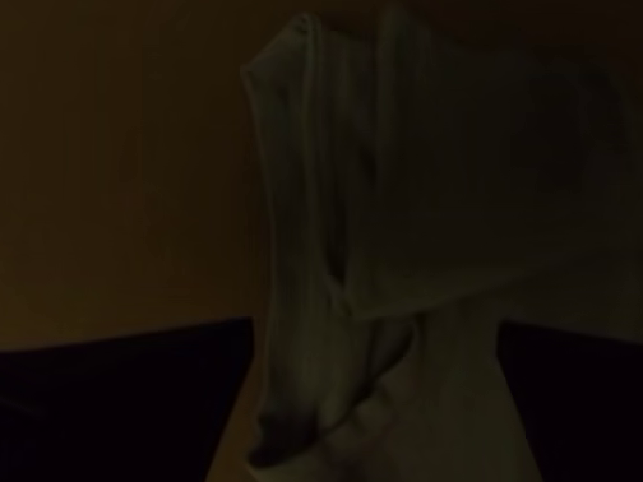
How far does the camera sit from the surface at <186, 288>? Answer in centimeters. around 19.6 centimetres
How far does the camera sit from the surface at <549, 27>? Answer in centimeters. around 28.4 centimetres
How far does the camera sit from the surface at <313, 66>? Answer in centimeters. around 22.1 centimetres
How far does the camera sit from the surface at <375, 188>? Answer in centimeters. around 21.1 centimetres
How far does the camera sit from the surface at <317, 296>? Answer in centimeters. around 19.7 centimetres
How far does the camera sit from the surface at <157, 18>? Answer in centimeters. around 23.8 centimetres
For this image, determine the depth of the surface at <1, 283>. Answer in centimeters. around 18.1 centimetres
